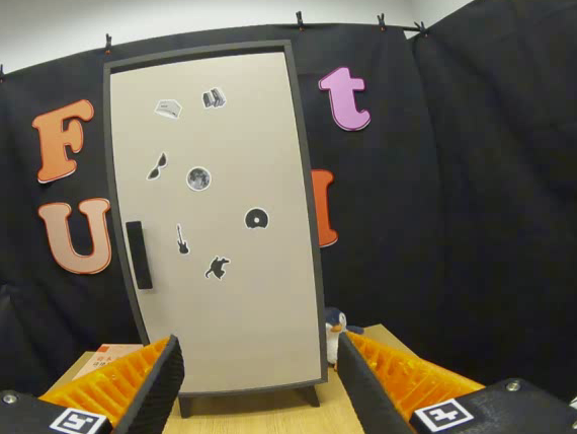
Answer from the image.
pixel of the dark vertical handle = [139, 255]
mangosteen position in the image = Can't see any mangosteen
